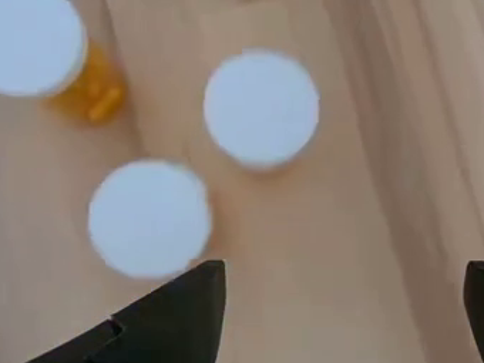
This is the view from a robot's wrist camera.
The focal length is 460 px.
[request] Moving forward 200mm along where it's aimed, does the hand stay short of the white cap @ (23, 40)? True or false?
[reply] False.
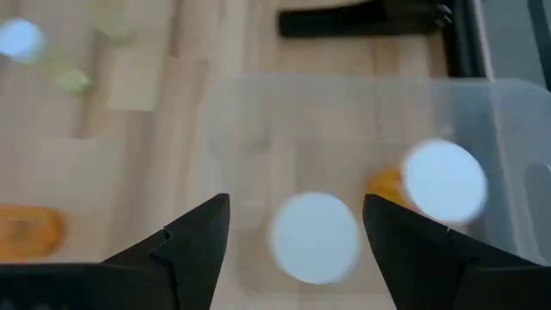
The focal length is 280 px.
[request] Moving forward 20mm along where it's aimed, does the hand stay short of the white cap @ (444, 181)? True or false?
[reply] True.
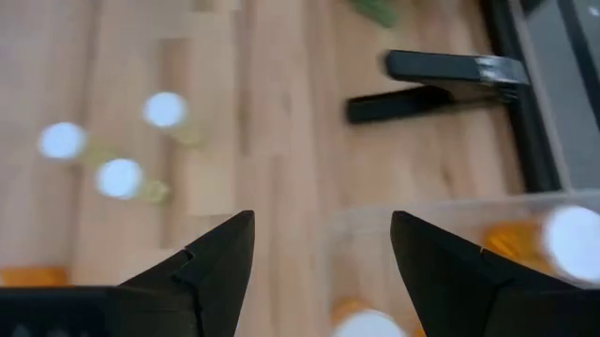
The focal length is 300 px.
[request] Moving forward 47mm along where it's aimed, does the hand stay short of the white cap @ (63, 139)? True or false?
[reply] True.
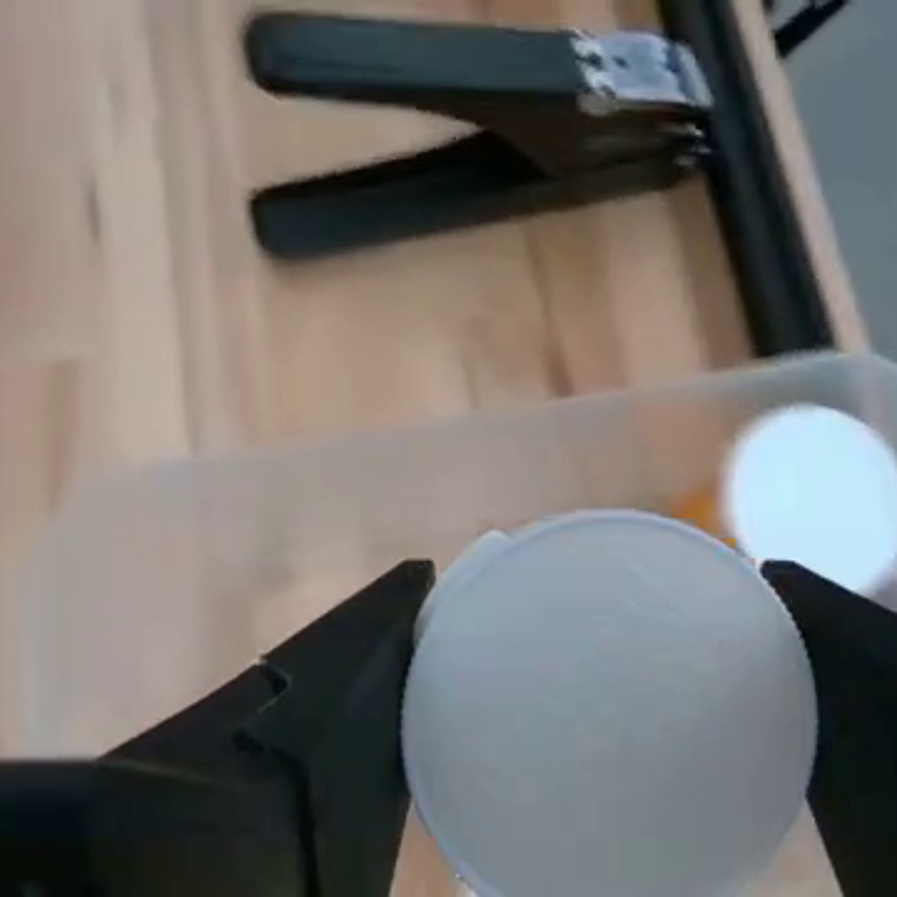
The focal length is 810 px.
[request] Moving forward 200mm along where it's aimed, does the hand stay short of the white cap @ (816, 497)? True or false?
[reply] False.
